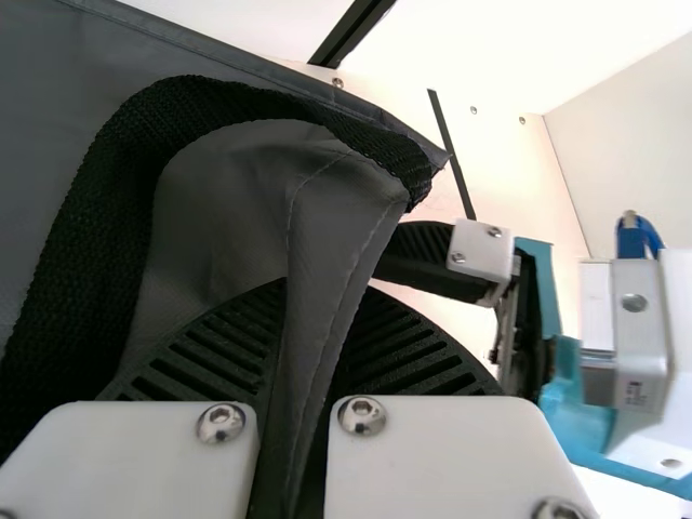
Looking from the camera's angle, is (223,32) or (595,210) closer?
(223,32)

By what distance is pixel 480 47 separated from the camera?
19.98 inches

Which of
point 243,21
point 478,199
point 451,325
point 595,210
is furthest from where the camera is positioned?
point 595,210

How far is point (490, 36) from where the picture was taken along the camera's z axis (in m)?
0.491

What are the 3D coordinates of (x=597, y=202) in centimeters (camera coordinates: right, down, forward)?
(41.8, -8.3, 69.5)

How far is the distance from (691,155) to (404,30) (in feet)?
1.520

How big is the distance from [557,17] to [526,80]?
0.128 m

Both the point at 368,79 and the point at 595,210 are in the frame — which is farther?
the point at 595,210

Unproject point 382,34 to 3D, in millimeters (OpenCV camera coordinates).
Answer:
(38, -231, 443)

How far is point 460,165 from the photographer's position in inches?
22.18

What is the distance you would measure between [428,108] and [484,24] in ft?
0.394

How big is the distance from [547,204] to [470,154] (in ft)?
0.607

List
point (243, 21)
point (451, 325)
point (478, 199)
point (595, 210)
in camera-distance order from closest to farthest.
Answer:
point (243, 21)
point (451, 325)
point (478, 199)
point (595, 210)

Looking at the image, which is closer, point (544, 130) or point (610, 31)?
point (610, 31)

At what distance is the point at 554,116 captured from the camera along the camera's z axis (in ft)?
2.424

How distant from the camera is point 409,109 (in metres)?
0.534

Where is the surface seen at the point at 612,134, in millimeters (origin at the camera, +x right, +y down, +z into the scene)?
(428, -190, 671)

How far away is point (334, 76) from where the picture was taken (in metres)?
0.473

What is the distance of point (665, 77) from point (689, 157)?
12.5 cm

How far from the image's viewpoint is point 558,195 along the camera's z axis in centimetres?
70.8

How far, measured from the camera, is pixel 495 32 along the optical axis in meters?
0.489

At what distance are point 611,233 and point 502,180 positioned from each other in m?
0.226

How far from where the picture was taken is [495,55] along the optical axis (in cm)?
53.3
